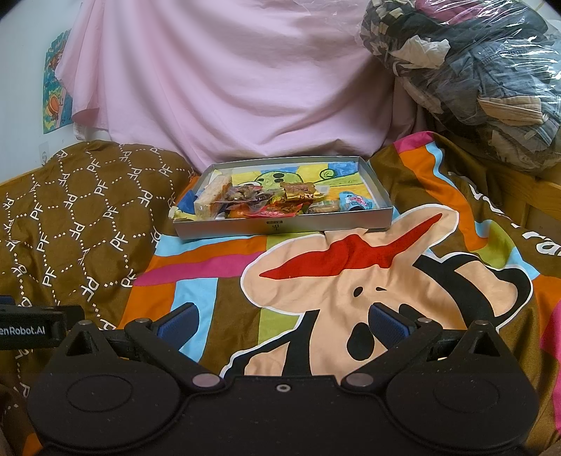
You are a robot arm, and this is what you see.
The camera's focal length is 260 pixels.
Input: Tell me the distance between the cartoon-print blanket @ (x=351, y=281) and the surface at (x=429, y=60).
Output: Roughly 403 millimeters.
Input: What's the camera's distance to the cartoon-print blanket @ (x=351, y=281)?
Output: 319 millimeters, roughly.
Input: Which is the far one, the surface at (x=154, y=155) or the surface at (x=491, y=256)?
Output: The surface at (x=154, y=155) lies farther out.
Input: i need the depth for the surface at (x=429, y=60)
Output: Roughly 321 millimeters.
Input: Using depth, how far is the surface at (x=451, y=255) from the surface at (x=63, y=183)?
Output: Close to 649 millimeters.
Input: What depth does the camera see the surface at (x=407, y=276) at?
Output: Around 290 millimeters.
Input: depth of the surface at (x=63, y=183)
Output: Depth: 373 millimeters.
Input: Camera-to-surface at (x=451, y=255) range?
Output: 254 millimeters.
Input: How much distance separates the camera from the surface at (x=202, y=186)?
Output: Depth: 519 millimeters.
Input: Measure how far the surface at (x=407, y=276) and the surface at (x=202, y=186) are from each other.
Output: I get 423 millimeters.
